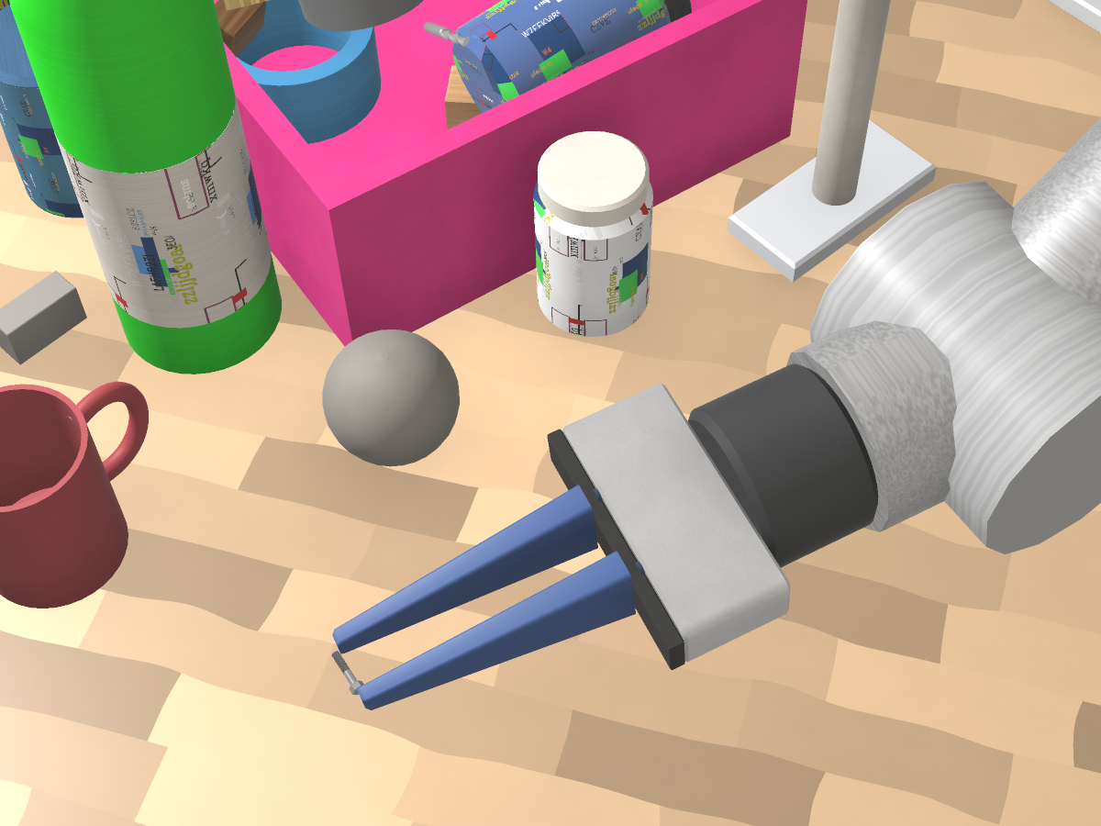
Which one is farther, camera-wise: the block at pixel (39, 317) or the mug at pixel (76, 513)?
block
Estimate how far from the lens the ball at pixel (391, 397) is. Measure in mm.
841
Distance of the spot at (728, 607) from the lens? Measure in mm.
598
